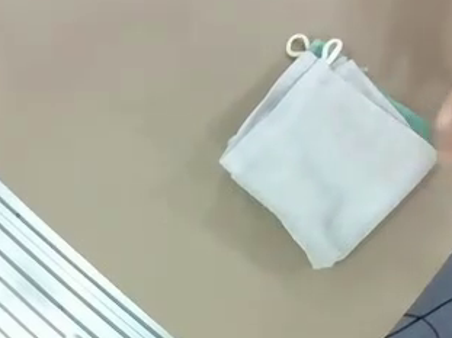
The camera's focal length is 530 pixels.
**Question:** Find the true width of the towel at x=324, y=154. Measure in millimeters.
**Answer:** 178 millimeters

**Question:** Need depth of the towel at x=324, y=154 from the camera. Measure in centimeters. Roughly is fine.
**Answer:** 53 centimeters

